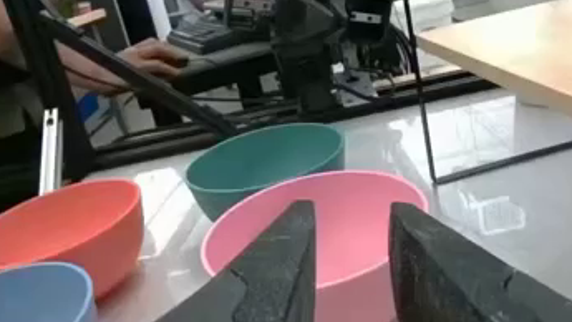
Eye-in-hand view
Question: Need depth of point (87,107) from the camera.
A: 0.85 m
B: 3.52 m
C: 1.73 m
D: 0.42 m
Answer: A

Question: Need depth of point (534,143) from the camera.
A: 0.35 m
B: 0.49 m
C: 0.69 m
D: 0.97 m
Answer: B

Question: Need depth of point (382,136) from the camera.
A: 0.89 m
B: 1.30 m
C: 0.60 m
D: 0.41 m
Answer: C

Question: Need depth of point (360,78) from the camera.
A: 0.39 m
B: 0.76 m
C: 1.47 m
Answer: B

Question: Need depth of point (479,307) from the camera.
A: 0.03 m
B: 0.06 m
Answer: B

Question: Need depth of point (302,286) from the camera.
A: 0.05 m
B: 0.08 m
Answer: B

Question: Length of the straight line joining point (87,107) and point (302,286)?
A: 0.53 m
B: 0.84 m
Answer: B

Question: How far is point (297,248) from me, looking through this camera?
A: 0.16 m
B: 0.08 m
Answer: B

